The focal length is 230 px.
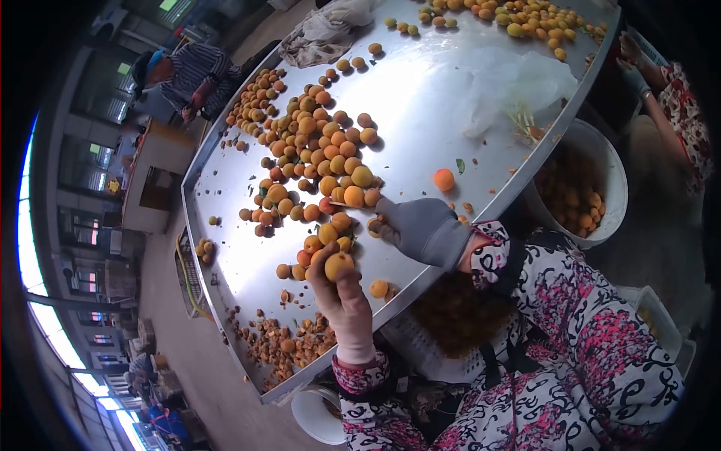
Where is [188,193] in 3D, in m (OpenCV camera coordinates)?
(-0.901, -0.188, 0.867)

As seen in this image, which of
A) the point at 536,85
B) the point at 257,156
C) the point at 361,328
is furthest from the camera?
the point at 257,156

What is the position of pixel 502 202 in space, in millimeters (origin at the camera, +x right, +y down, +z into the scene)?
(213, -45, 326)

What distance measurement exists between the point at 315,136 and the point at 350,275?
415mm

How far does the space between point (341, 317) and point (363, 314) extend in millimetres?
27

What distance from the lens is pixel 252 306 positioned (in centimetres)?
59.3

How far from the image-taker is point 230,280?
64.2cm

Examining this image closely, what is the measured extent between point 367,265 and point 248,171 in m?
0.530

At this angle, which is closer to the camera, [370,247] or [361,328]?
[361,328]

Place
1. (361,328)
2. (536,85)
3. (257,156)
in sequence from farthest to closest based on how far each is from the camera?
(257,156) → (536,85) → (361,328)

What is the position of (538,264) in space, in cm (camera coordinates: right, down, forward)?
(18.9, 3.8, 20.8)

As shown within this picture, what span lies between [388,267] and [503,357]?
1.175ft

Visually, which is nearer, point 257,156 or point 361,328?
point 361,328

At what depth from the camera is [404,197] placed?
1.448 ft

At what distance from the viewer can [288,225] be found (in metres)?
0.565

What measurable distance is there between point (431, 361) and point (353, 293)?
476 mm

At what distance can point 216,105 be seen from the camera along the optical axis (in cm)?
90.7

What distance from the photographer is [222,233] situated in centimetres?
69.4

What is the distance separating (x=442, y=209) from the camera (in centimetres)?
27.7

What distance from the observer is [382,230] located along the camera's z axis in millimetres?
291

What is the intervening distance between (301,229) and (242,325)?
15.24 inches

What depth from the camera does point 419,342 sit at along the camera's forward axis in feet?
1.972
